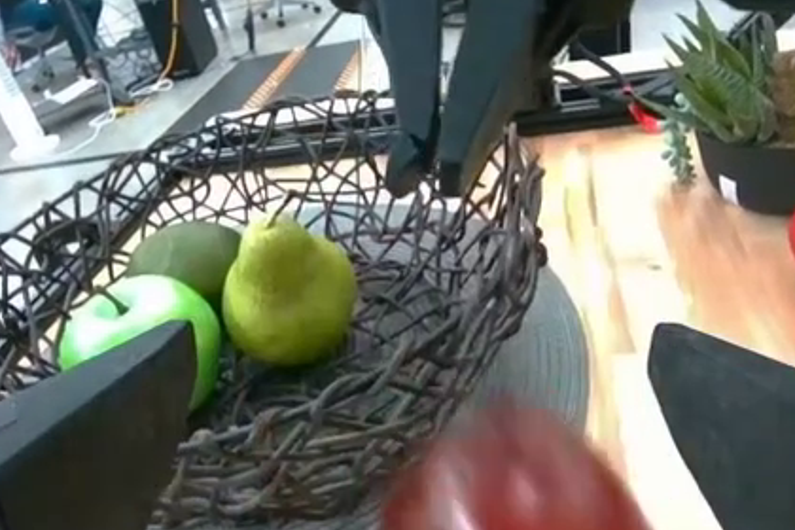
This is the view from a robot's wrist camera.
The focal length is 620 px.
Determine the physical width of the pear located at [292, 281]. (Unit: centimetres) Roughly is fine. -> 7 cm
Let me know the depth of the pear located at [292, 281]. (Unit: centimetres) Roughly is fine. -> 33 cm
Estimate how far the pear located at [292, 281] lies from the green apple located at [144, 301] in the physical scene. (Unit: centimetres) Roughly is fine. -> 8 cm
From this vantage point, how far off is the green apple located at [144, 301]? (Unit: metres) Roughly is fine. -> 0.32 m
